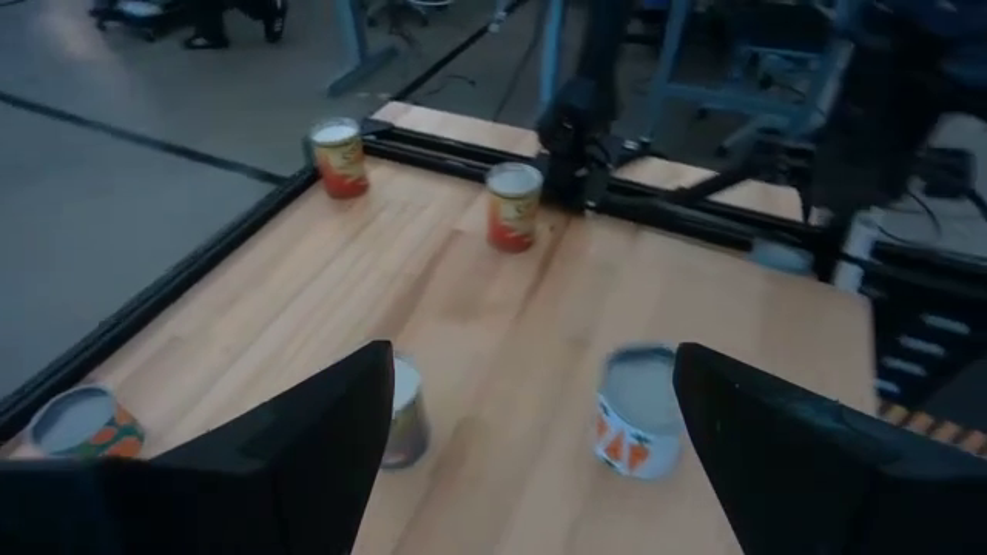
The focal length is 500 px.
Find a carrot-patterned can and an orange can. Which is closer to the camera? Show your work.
Carrot-patterned can: pixel (84, 426), depth ≈ 42.9 cm
Orange can: pixel (512, 178), depth ≈ 63.3 cm
Depths: 42.9 < 63.3
Closer to the camera: carrot-patterned can
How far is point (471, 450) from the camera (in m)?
0.480
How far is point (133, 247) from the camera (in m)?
2.094
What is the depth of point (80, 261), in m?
2.029
